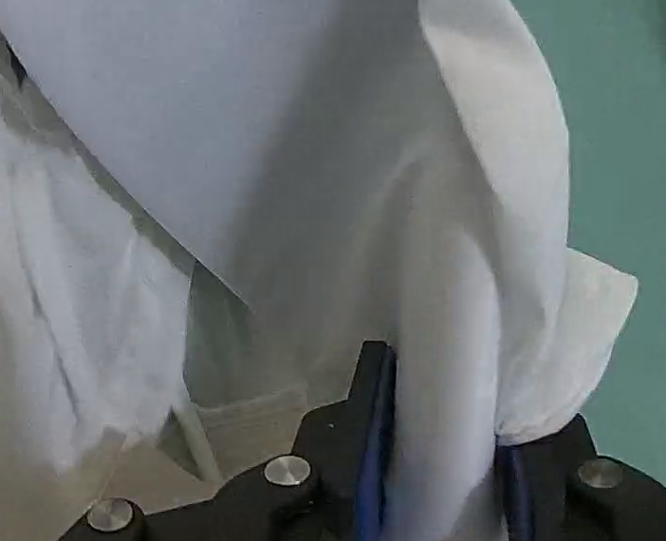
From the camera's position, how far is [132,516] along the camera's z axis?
7.2cm

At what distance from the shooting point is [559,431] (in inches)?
3.36

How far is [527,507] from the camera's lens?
0.239 ft

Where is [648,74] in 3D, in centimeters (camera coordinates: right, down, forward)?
(17.9, -11.2, 28.6)

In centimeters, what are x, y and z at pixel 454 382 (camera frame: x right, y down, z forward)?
(1.8, 1.7, 8.4)

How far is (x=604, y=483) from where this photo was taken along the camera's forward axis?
6.9 centimetres

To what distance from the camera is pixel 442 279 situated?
8.7 cm

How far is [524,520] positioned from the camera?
0.071 meters

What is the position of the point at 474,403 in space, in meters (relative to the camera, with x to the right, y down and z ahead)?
(0.020, 0.020, 0.083)

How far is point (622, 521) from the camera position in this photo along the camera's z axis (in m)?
0.062

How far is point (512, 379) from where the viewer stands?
0.284 ft

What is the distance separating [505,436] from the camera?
0.085m
